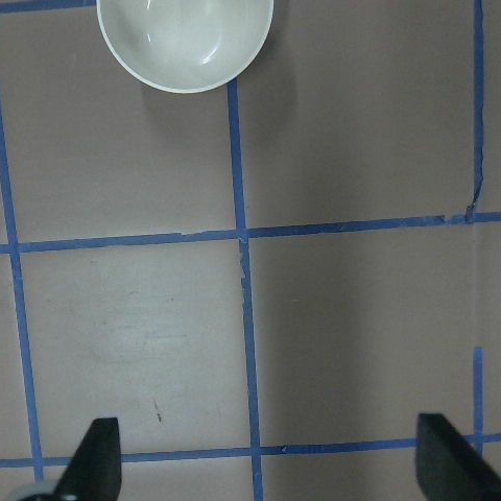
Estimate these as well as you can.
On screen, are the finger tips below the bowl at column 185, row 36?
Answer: yes
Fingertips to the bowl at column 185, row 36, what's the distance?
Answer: 413 mm
